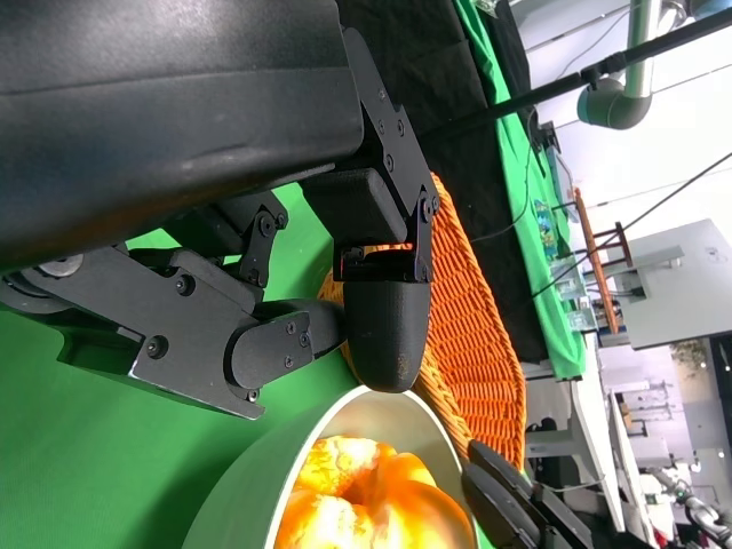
How much farther into the scene does pixel (535,144) lie than pixel (553,339)? No need to be exact.
=> Just about 0.19 meters.
Depth reading at pixel (445,279)? No need to be exact.
=> Roughly 0.47 meters.
Pixel (237,392) vs pixel (283,253): is the first one farther from the camera? (Y/N)
=> N
In this image, is pixel (364,339) over 0.2 meters away from the camera? (Y/N)
=> N
